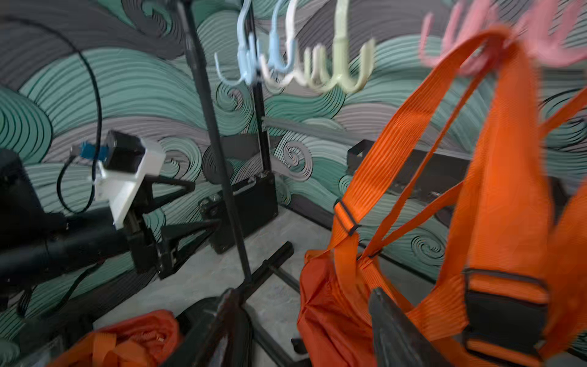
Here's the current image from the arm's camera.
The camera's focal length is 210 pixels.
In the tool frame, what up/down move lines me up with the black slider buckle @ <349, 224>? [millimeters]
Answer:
You'd move 72 millimeters down.
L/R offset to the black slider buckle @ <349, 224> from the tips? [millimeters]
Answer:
Best guess: 62 millimeters right.
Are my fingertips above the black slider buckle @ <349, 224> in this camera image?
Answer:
No.
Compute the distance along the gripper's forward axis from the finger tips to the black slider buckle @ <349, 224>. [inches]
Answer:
The black slider buckle @ <349, 224>: 5.7 inches.
